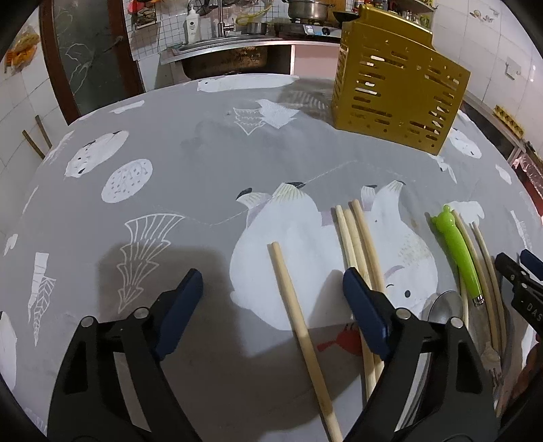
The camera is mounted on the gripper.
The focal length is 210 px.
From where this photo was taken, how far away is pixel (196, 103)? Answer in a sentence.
Pixel (196, 103) appears at a camera distance of 256 mm.
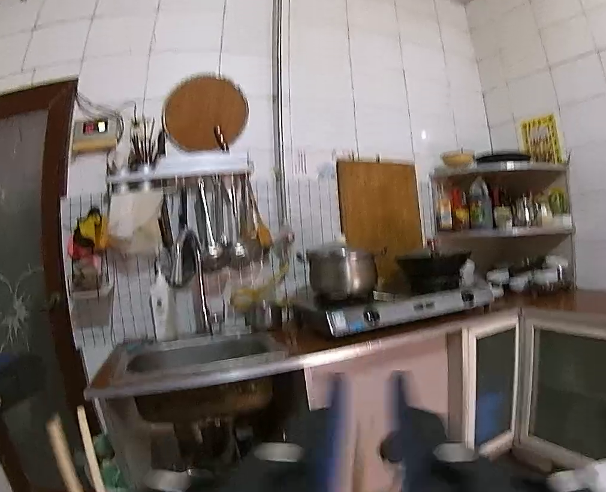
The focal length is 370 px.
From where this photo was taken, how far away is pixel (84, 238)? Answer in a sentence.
Pixel (84, 238) appears at a camera distance of 1113 mm.
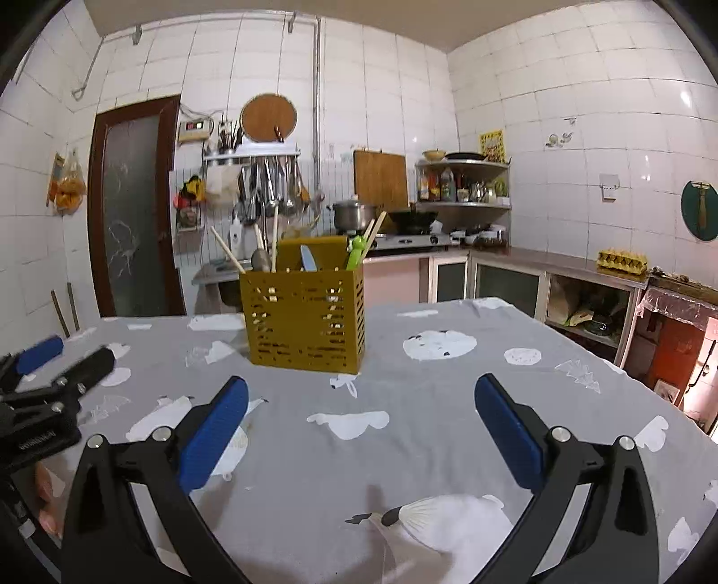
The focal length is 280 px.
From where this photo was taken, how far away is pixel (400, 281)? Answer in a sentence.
Pixel (400, 281) appears at a camera distance of 1501 mm.
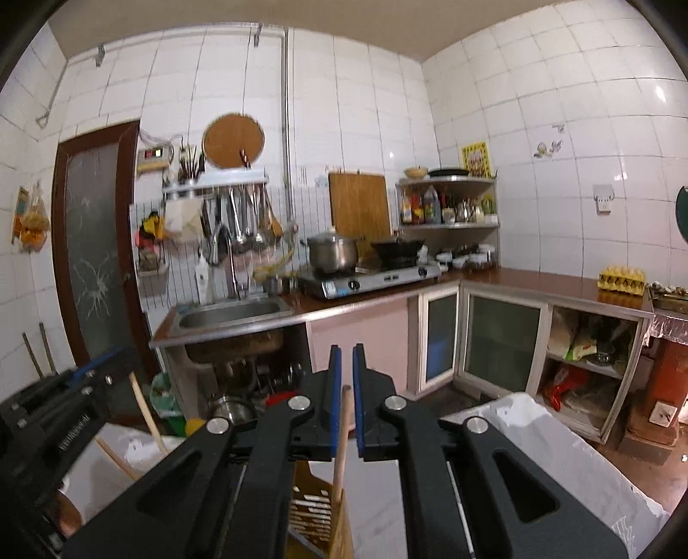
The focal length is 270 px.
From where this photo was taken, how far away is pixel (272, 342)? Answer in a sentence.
Pixel (272, 342) appears at a camera distance of 1039 mm.
